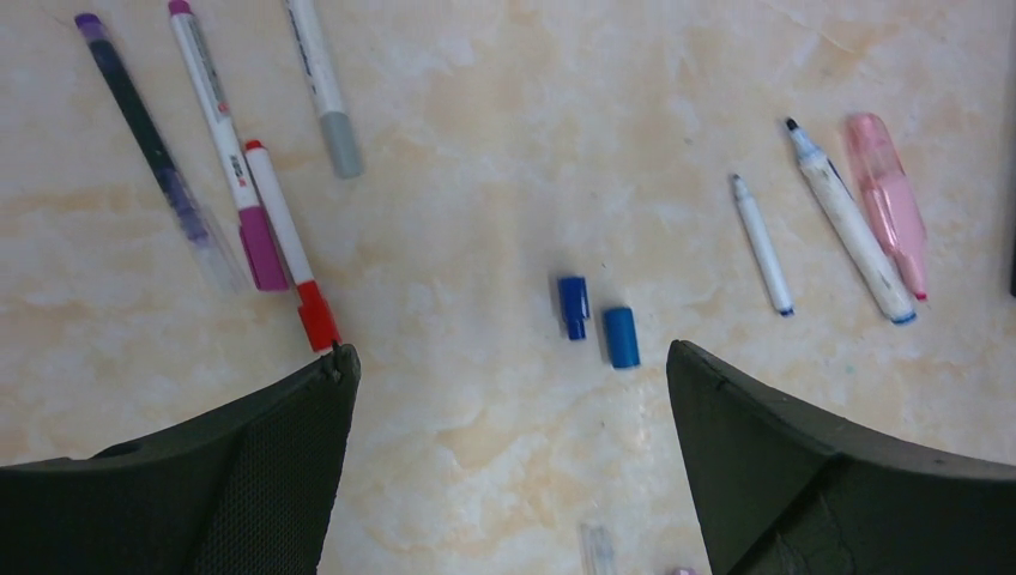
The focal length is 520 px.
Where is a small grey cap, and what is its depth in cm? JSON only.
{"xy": [337, 128], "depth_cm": 25.1}
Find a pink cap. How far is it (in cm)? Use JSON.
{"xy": [887, 194], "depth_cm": 29.8}
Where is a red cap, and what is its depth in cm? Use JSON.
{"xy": [315, 312], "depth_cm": 24.3}
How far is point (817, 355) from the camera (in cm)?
30.4
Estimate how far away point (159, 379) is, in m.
0.242
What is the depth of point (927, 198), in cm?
31.7
